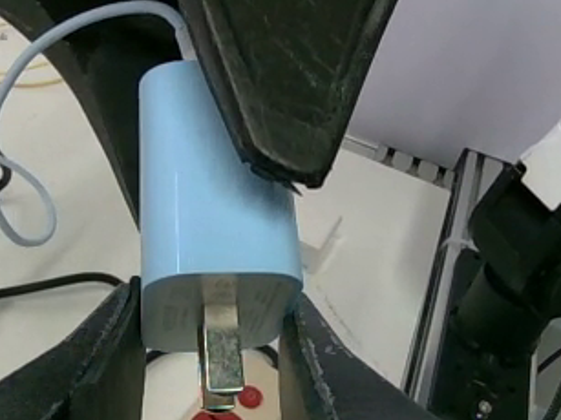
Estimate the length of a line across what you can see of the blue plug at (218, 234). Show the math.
Actual size ~ 2.6 cm
Edge pixels: (141, 235), (297, 233)
Apparent size = sqrt((297 - 141)**2 + (235 - 233)**2) = 156 px
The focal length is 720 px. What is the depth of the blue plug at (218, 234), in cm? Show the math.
Depth = focal length * actual size / apparent size = 720 * 2.6 / 156 = 12.0 cm
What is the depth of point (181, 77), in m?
0.129
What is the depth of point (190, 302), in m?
0.119
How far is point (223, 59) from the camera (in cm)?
11.2
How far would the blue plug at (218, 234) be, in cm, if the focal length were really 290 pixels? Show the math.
Depth = focal length * actual size / apparent size = 290 * 2.6 / 156 = 4.8 cm
